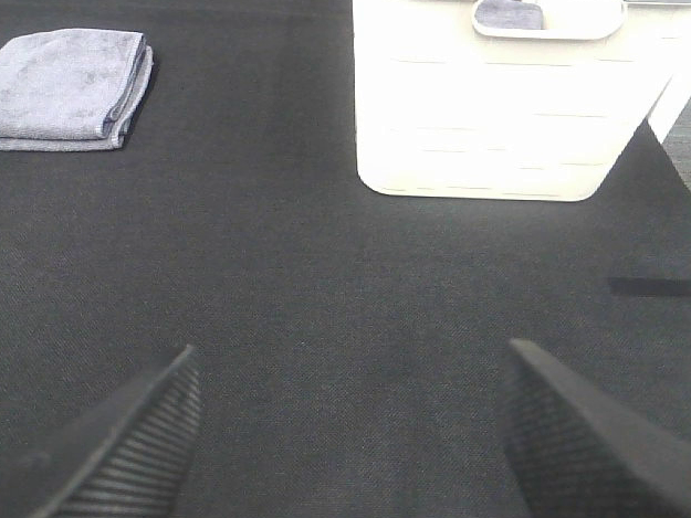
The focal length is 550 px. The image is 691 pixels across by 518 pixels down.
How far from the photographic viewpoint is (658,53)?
339 millimetres

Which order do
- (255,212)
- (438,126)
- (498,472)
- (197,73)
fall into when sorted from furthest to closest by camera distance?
(197,73)
(255,212)
(438,126)
(498,472)

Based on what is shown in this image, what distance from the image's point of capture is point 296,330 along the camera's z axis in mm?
402

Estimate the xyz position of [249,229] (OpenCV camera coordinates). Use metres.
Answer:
(-0.081, -0.025, 0.463)

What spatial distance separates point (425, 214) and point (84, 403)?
0.961ft

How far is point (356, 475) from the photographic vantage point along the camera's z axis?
0.340 m

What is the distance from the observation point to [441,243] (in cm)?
45.5

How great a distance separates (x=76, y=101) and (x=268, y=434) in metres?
0.384

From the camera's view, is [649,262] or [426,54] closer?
[426,54]

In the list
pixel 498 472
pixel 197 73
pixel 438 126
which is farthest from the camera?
pixel 197 73

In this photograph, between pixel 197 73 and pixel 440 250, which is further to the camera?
pixel 197 73

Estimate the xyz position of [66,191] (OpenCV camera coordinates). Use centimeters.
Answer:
(-24.4, -5.9, 48.7)

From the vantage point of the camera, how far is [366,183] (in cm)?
48.1

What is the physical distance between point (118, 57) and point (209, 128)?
0.135m

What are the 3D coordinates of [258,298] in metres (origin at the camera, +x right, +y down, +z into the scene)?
(-0.066, 0.030, 0.419)

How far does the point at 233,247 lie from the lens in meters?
0.450

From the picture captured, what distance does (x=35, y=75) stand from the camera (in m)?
0.557

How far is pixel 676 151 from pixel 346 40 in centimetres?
37.6

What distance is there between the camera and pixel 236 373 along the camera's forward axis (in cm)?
38.1

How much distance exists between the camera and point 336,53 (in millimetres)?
637

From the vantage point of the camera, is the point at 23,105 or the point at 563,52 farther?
the point at 23,105

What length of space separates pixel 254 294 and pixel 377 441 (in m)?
0.142

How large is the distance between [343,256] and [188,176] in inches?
6.64
